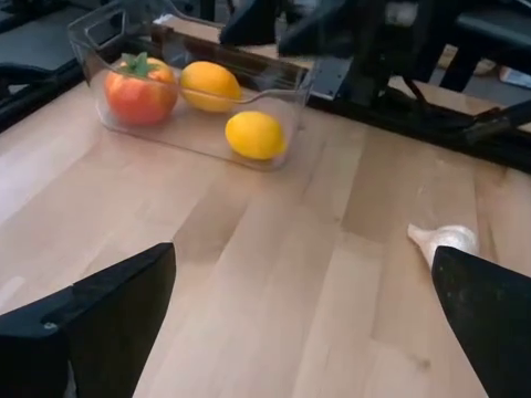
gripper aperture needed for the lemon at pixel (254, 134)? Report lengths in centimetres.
6.5 cm.
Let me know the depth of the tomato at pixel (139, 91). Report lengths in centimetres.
38.1 cm.
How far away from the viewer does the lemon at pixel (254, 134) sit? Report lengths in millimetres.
376 mm.
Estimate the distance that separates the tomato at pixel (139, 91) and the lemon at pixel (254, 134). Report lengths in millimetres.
132 mm.
